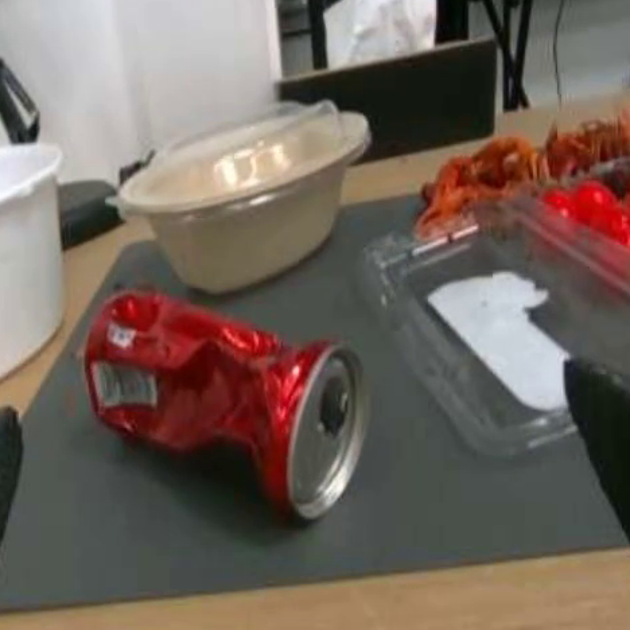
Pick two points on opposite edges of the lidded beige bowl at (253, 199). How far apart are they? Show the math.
Real size ≈ 11.8 cm
Edges: (229, 130), (279, 274)
Size in pixels = √((279 − 229)² + (274 − 130)²) = 152 px
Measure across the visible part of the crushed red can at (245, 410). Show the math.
Real size ≈ 13.2 cm
Edges: (83, 364), (361, 444)
Size in pixels = √((361 − 83)² + (444 − 364)²) = 289 px
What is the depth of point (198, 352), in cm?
27.2
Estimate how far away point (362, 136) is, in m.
0.478
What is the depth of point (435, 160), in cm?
65.6
